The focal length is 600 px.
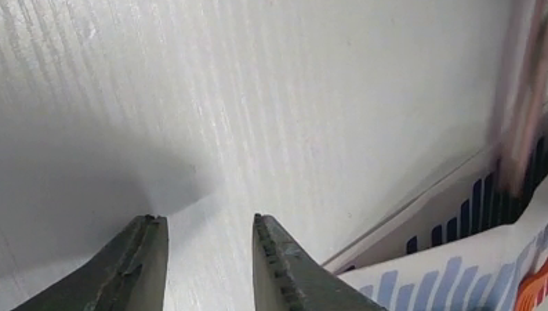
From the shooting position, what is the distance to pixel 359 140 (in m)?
0.19

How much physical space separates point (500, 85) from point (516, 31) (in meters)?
0.02

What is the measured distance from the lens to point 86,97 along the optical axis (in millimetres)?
132

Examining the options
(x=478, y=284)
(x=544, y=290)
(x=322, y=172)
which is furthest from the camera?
(x=544, y=290)

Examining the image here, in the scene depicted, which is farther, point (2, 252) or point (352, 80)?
point (352, 80)

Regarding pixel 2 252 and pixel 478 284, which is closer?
pixel 2 252

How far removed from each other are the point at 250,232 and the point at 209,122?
3.8cm

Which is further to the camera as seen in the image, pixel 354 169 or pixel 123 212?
pixel 354 169

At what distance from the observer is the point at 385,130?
0.20 meters

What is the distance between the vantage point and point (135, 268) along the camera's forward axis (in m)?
0.10

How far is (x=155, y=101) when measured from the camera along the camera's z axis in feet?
0.47

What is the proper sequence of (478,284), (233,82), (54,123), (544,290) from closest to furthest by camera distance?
(54,123) < (233,82) < (478,284) < (544,290)

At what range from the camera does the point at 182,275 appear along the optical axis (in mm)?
164

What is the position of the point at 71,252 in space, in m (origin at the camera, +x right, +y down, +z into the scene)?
(-0.049, 0.023, 0.141)

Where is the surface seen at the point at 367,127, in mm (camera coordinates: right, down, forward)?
(29, -9, 192)

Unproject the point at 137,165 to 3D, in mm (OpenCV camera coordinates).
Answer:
(-34, 2, 146)

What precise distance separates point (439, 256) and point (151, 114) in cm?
13.6

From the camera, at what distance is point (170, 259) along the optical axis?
0.16 meters

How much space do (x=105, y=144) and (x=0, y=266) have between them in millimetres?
37

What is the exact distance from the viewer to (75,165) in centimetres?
13.5

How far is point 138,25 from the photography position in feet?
0.44

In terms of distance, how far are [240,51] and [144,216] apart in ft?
0.16
